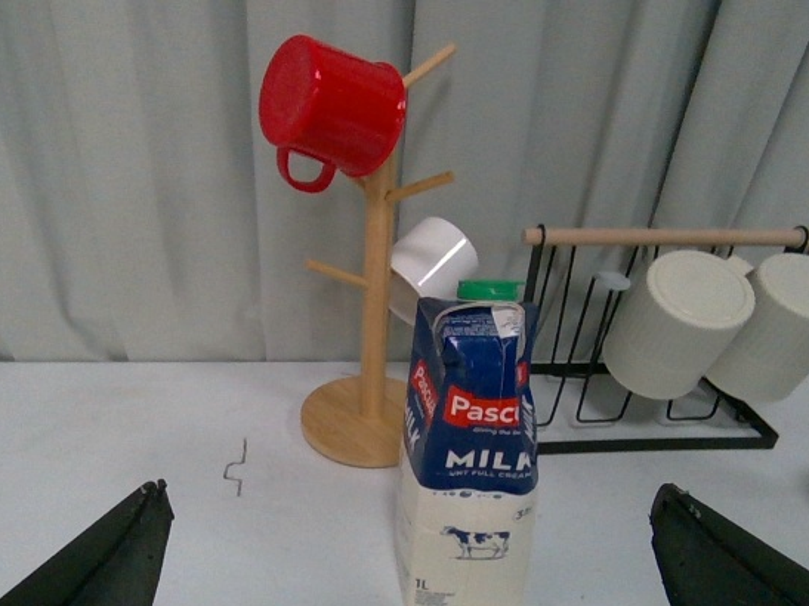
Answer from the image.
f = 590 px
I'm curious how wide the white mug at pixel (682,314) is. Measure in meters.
0.078 m wide.
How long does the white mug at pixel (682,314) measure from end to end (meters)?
0.119 m or so.
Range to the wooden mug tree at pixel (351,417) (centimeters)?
Depth: 52.1 cm.
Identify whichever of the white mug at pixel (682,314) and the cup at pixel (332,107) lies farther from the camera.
It would be the white mug.
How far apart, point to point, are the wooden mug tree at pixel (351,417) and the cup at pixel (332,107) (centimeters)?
I'd say 26.8 cm.
